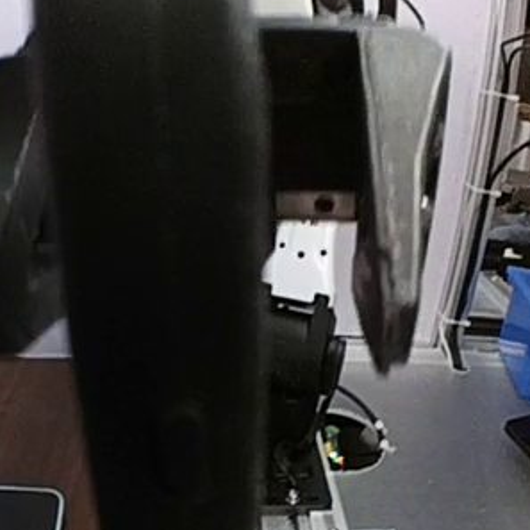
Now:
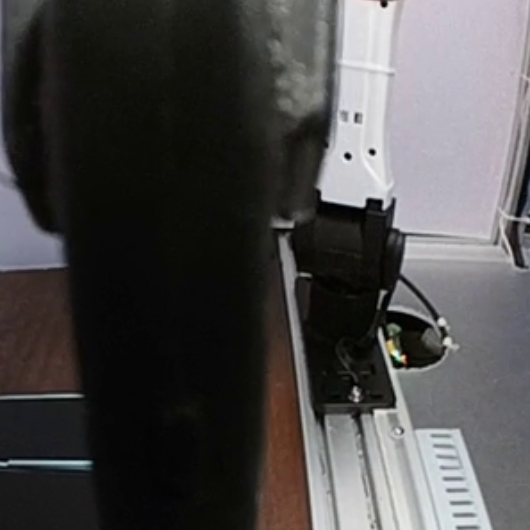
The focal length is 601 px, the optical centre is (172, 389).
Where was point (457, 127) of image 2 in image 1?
hidden
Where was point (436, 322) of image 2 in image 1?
[373, 424]
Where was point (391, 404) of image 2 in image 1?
[327, 505]
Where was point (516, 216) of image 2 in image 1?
[456, 320]
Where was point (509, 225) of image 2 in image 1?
[449, 329]
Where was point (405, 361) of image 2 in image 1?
[343, 463]
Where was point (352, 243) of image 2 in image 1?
[296, 342]
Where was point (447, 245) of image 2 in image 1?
hidden
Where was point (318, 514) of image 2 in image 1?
out of view
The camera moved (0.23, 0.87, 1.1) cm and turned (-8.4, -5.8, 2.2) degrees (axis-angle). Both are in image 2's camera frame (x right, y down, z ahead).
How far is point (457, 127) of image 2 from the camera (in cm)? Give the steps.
Same point in image 1: hidden, so can't triangulate
Depth ≈ 59.1 cm
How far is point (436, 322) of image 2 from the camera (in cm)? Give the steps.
Same point in image 1: (373, 424)
Lens distortion: too large to triangulate
Depth ≈ 54.6 cm
